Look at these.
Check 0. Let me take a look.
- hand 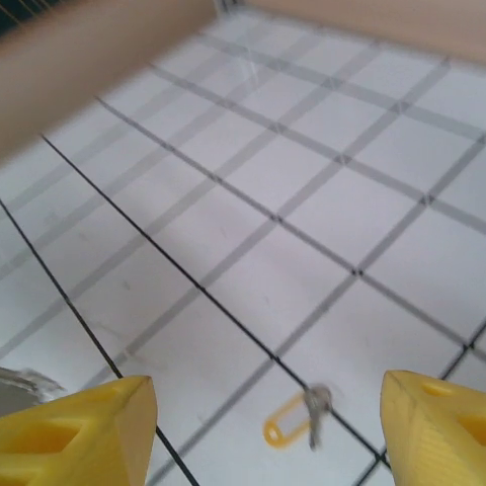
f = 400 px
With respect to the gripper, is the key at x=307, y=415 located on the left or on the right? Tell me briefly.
Right, I think.
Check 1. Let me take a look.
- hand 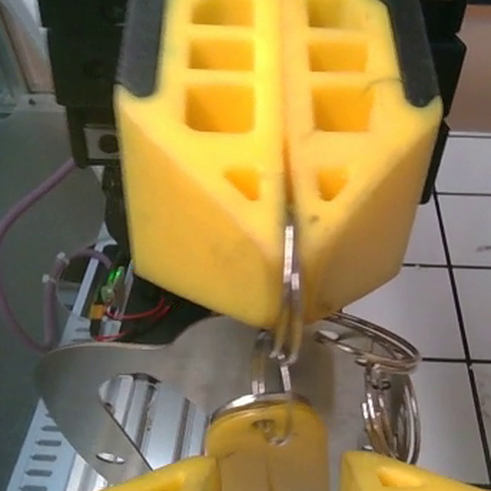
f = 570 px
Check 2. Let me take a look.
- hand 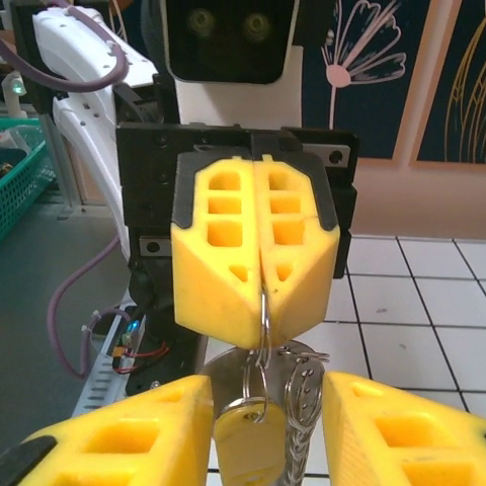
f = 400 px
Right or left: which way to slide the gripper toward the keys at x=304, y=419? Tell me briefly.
That's right.
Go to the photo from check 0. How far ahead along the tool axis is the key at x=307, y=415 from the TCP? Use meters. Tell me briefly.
Approximately 0.130 m.
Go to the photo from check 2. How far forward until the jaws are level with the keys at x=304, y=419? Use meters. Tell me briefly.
The keys at x=304, y=419 is 0.023 m ahead.
